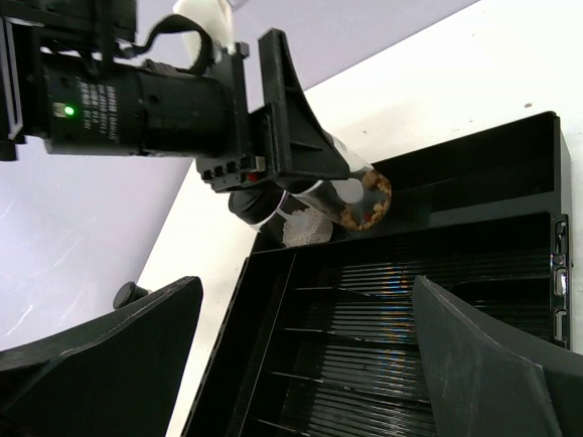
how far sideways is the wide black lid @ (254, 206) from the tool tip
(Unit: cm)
Relative to the jaws, the side-to-side position of the wide black lid @ (254, 206) is 6.3 cm to the left.
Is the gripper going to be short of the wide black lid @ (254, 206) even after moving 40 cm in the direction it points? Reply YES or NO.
NO.
